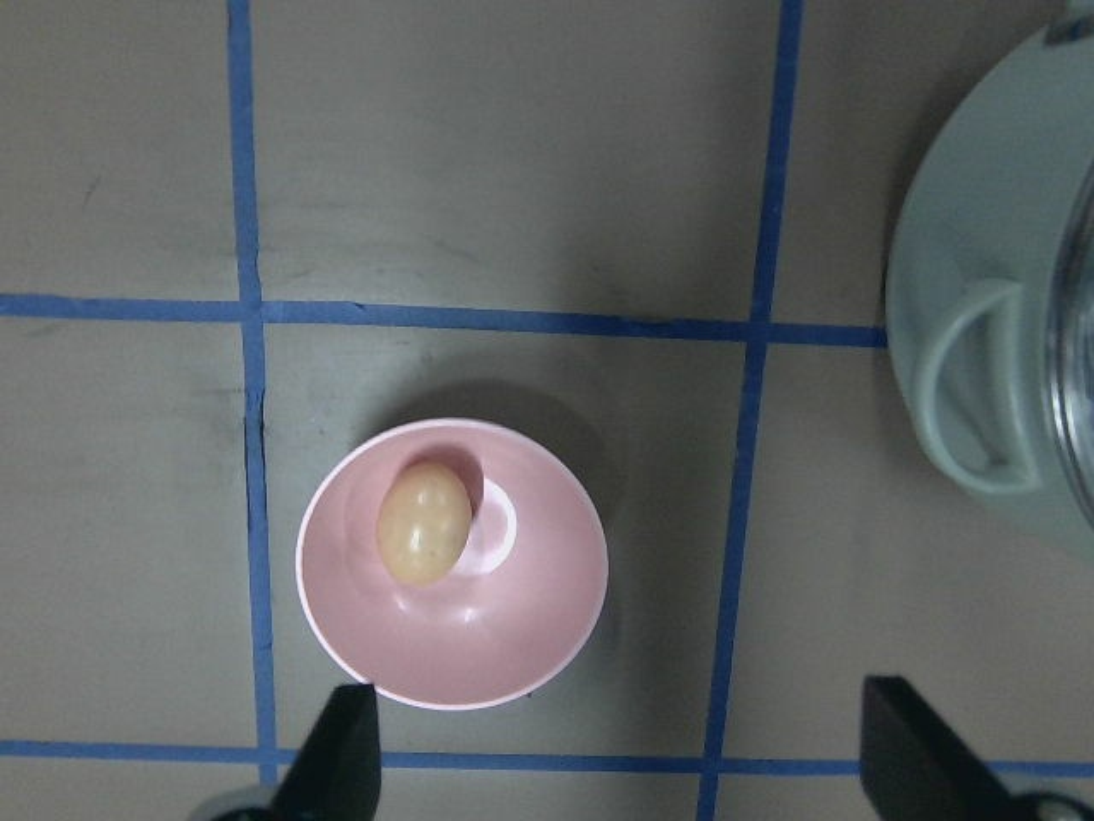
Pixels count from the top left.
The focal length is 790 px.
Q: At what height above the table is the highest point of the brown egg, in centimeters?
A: It reaches 4.0cm.
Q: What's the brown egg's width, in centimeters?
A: I'd say 4.2cm.
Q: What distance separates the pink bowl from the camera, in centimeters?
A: The pink bowl sits about 38.5cm away.
